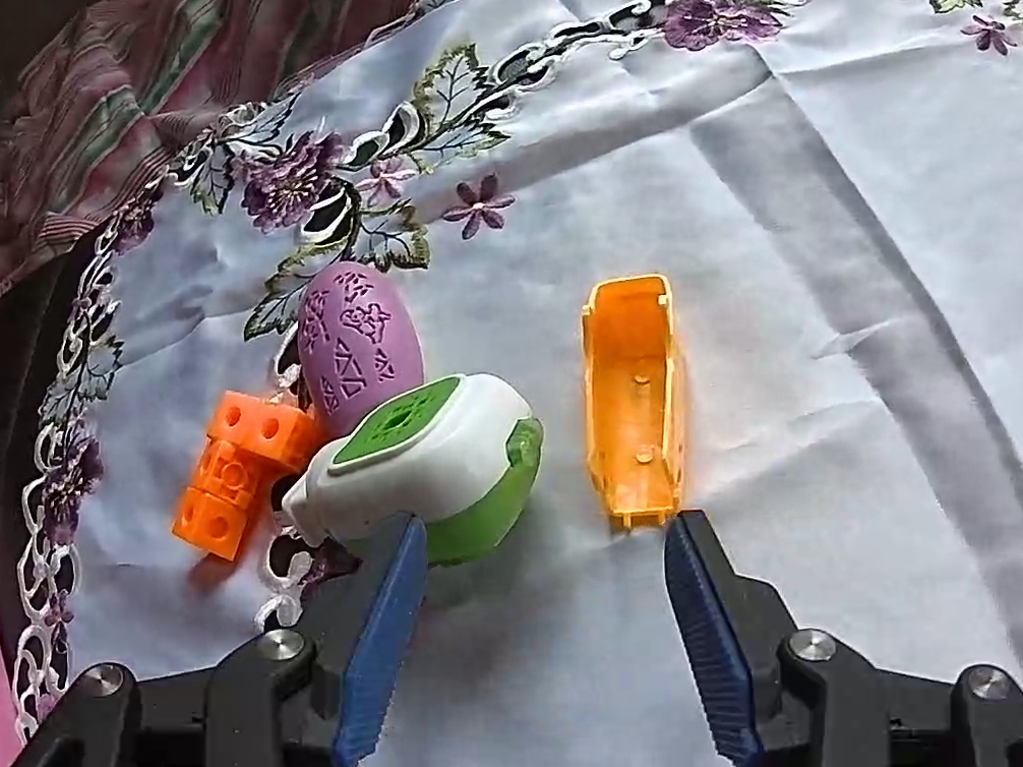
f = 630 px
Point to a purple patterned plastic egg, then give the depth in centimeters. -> (358, 341), 20.1 centimetres
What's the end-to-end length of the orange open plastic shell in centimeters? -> It's 7.5 centimetres long.
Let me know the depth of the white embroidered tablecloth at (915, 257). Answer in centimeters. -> Roughly 17.9 centimetres from the viewpoint.
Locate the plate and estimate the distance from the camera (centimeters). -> I don't see any plate in this image.
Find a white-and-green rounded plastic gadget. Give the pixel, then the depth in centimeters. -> (427, 466), 14.1 centimetres
